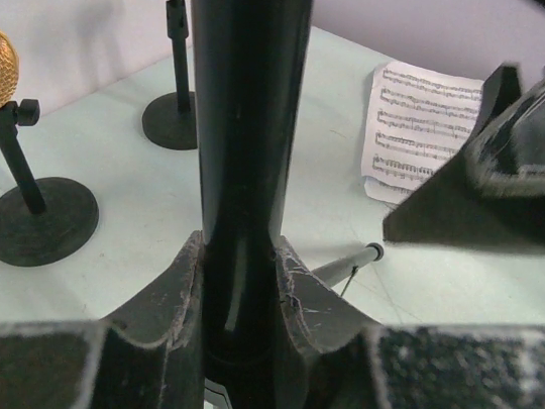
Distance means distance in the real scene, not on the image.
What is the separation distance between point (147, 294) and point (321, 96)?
0.590 metres

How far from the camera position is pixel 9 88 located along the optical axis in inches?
8.75

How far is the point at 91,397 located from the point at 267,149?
0.055 m

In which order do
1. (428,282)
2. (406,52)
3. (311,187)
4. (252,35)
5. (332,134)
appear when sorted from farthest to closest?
(406,52) → (332,134) → (311,187) → (428,282) → (252,35)

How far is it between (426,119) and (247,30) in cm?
60.6

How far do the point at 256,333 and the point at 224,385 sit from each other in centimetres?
1.5

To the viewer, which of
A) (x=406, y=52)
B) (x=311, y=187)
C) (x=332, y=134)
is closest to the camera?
(x=311, y=187)

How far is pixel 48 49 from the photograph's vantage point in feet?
1.755

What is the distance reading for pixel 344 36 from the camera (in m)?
0.824

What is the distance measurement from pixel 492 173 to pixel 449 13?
2.214ft

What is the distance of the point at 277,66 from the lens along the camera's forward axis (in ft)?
0.225

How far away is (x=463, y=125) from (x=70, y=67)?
0.551 m

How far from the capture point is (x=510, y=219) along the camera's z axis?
0.203 metres

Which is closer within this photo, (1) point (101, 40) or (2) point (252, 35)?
(2) point (252, 35)

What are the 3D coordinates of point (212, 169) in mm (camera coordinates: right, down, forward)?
(-12, -7, 85)

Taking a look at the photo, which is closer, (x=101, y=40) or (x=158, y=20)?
(x=101, y=40)

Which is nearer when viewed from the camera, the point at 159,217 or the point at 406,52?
the point at 159,217

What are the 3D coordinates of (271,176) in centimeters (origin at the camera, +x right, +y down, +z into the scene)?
(0.0, -0.6, 8.5)

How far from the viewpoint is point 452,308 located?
0.420 m

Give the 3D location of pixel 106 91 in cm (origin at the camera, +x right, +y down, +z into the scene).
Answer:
(-24.2, -16.4, 61.4)

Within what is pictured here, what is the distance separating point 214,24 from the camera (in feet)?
0.209

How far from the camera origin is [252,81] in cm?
6.9

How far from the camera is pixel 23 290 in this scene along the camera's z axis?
394mm
